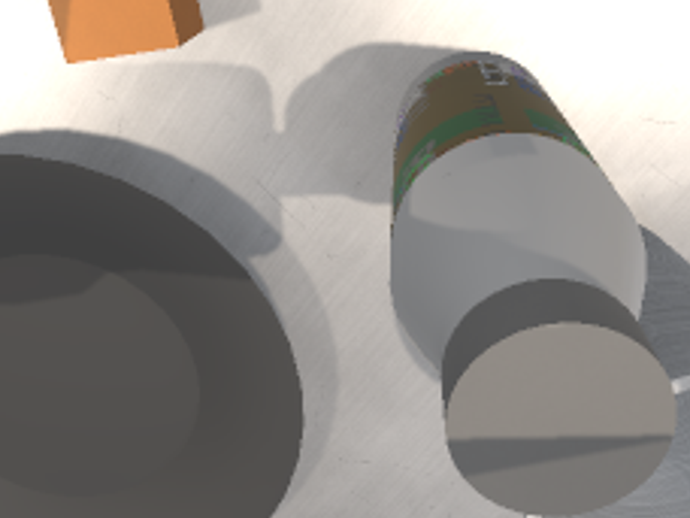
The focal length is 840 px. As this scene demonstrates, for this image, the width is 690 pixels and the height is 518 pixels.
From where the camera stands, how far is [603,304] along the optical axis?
0.358 ft

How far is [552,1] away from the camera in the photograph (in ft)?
0.745

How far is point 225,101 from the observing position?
9.63 inches

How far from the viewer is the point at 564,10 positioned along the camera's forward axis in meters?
0.228

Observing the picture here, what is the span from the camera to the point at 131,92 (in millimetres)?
245

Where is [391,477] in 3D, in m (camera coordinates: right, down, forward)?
(0.017, 0.076, 0.294)

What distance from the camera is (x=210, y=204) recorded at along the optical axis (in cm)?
25.8

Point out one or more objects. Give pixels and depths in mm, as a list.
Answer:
- plate (40, 377): 281 mm
- bottle (540, 343): 103 mm

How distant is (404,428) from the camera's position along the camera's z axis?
28.5 cm

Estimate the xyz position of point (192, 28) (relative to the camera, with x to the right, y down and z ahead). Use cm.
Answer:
(-4.0, -6.0, 22.4)

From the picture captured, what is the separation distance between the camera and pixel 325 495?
299mm
